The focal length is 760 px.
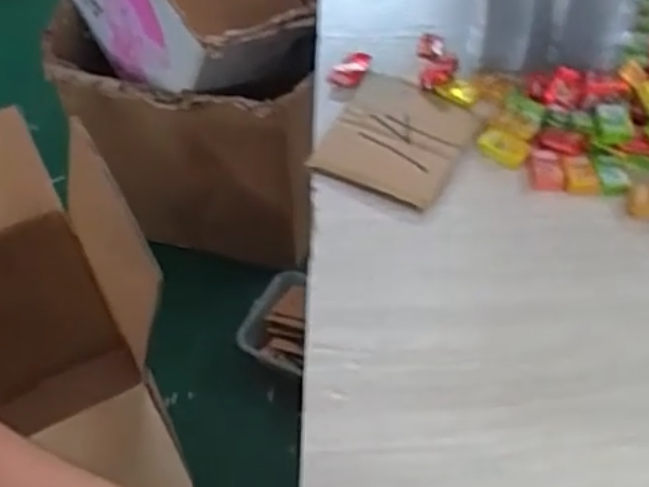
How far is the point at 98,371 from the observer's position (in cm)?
100.9

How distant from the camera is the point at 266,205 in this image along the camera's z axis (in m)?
1.167

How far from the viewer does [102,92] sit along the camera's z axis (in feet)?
3.480

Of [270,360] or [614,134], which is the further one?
[270,360]

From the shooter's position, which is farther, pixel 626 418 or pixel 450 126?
pixel 450 126

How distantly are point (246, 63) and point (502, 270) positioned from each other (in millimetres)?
743

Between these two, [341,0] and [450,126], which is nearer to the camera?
[450,126]

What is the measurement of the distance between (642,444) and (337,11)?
1.213 ft

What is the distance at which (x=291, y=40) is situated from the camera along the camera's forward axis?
3.337 feet

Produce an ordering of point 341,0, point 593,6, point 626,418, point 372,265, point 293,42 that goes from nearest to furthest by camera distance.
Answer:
point 626,418, point 372,265, point 593,6, point 341,0, point 293,42

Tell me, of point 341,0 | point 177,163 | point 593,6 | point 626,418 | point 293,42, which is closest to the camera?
point 626,418

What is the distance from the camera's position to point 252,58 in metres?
1.055

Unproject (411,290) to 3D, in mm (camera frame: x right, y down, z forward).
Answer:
(45, 25, 392)

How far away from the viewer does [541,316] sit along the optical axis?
0.381 m

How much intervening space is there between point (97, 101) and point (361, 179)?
76.5 centimetres

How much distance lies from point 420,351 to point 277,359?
2.415 ft

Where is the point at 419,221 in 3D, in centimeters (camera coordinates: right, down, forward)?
(5.3, -1.2, 42.5)

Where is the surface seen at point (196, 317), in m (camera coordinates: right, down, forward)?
(-0.202, 0.117, 1.193)

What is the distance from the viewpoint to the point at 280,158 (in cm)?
110.1

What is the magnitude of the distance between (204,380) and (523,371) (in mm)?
845

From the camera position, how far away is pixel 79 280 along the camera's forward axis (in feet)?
3.135

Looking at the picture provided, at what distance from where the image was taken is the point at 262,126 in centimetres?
105.9

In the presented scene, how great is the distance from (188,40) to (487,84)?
0.562m
